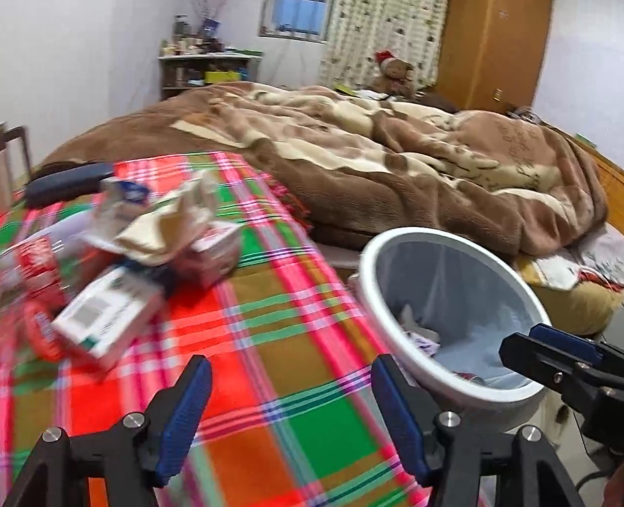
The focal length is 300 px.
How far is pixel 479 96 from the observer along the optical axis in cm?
160.4

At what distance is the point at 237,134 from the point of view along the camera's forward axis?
678mm

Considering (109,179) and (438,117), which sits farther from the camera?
(438,117)

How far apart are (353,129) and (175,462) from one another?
1066 millimetres

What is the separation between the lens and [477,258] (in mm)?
362

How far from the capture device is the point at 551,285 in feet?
1.98

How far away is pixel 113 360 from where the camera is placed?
15.7cm

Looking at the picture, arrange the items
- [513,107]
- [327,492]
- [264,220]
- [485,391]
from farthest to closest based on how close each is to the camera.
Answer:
[513,107]
[264,220]
[485,391]
[327,492]

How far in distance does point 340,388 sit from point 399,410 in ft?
0.35

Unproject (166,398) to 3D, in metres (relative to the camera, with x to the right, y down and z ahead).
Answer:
(-0.046, 0.046, 0.080)

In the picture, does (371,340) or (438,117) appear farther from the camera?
(438,117)

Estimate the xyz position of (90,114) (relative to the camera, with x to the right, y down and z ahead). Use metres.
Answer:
(-1.150, -0.782, 1.162)

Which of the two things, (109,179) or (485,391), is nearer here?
(485,391)

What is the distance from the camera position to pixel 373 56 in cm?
211.2

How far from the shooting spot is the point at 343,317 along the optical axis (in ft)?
0.77

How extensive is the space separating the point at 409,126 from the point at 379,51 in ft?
5.55

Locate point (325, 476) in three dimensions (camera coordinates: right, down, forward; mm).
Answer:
(9, 122, 133)

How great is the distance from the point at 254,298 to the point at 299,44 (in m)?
2.62

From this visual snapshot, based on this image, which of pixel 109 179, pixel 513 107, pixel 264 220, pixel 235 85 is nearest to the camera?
pixel 109 179

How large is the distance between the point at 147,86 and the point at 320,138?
168.5 cm

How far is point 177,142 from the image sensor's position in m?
0.55

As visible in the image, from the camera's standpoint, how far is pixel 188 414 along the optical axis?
0.272ft

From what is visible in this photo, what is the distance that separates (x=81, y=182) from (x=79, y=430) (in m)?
0.34
